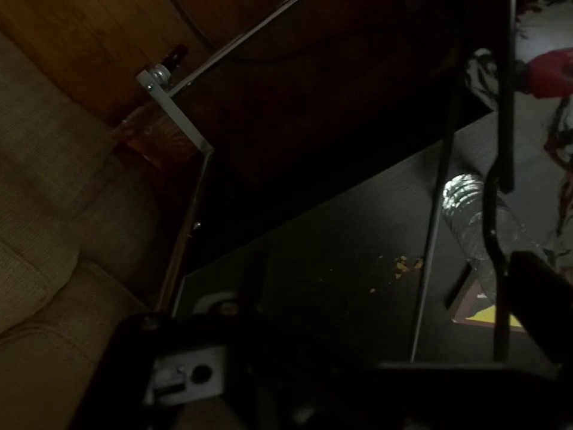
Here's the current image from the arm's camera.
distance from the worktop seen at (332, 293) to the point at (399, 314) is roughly 11 cm
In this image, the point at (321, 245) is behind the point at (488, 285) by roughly 12 cm.
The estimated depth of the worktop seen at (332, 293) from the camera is 57 cm.
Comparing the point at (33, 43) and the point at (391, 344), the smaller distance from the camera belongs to the point at (391, 344).
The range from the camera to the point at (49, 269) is 61 cm.
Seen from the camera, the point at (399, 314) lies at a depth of 60 cm.
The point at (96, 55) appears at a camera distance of 86 cm.
